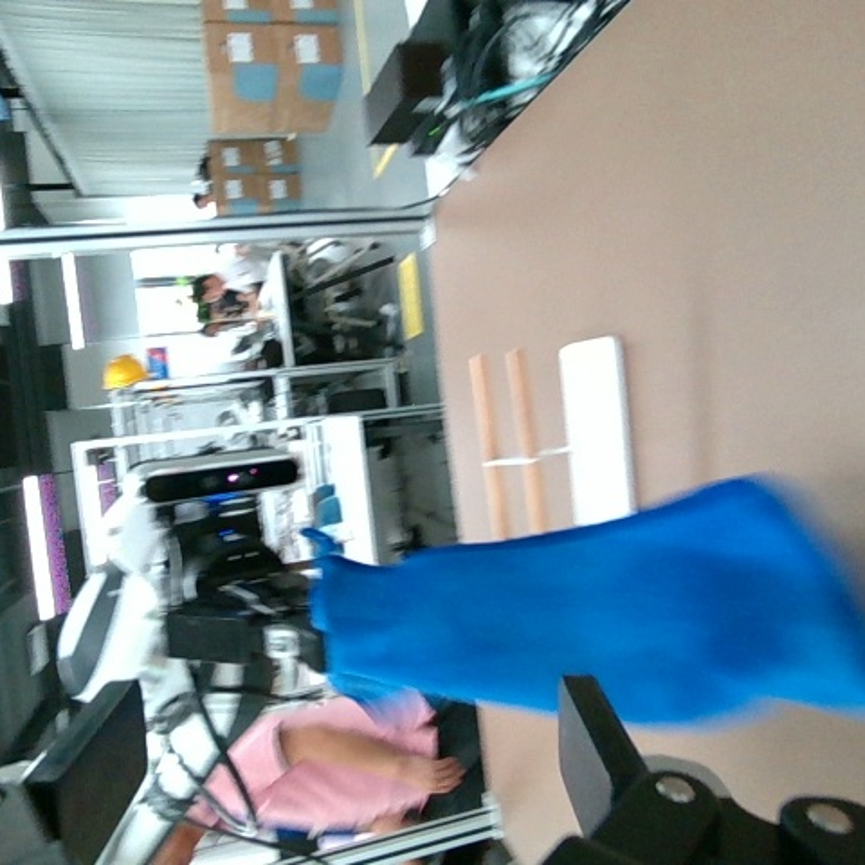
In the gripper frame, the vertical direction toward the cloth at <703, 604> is down.
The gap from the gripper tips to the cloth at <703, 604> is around 0.250m.
